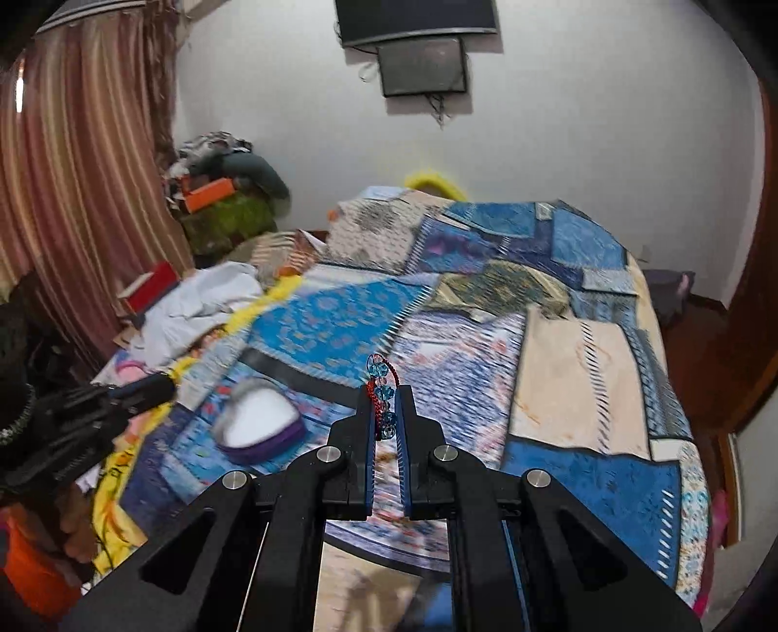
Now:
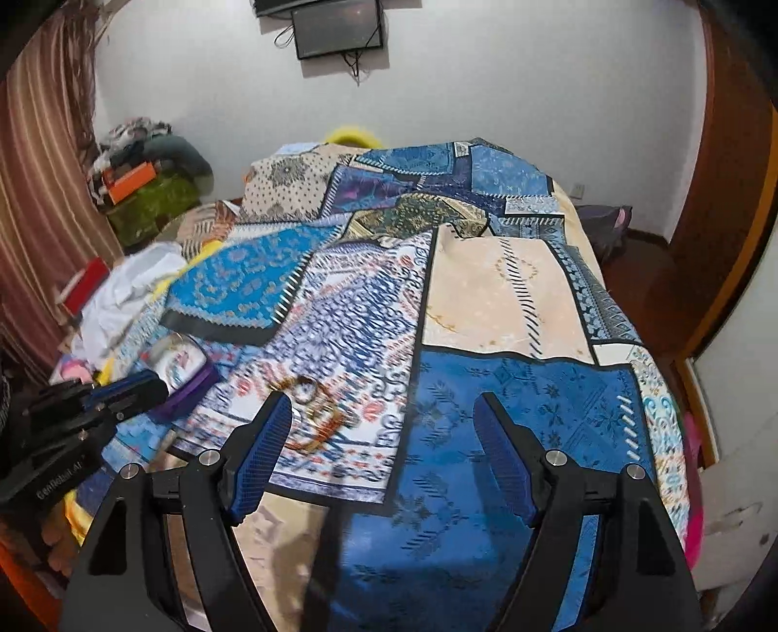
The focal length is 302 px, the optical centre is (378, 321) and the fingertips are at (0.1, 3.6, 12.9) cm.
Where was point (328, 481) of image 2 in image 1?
[420, 553]
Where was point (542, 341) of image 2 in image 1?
[610, 436]
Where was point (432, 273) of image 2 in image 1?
[523, 361]
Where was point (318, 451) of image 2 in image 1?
[411, 526]
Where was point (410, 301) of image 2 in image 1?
[503, 389]
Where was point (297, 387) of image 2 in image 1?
[393, 461]
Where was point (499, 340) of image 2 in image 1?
[574, 434]
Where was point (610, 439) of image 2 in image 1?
[650, 529]
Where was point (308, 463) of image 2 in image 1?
[401, 535]
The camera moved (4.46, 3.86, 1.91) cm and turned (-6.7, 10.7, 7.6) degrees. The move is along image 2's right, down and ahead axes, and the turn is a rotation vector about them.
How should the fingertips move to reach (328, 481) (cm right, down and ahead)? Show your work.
In image 1: (420, 553)
Lens distortion: too large to triangulate
Depth by eye ~ 15.4 cm
Right of the camera ~ -2.9 cm
Down from the camera ~ 9.2 cm
Offset = (right, down, depth) - fingertips = (-2.9, 9.2, 15.4) - (0.1, 3.6, 12.9) = (-3.0, 5.6, 2.5) cm
Between the fingers? no
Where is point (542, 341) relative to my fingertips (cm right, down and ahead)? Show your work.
In image 1: (610, 436)
Lens distortion: too large to triangulate
Depth by eye ~ 24.1 cm
Right of the camera ~ 14.7 cm
Down from the camera ~ 1.8 cm
Offset = (right, down, depth) - fingertips = (14.7, 1.8, 24.1) - (0.1, 3.6, 12.9) = (14.6, -1.8, 11.2) cm
Between the fingers? no
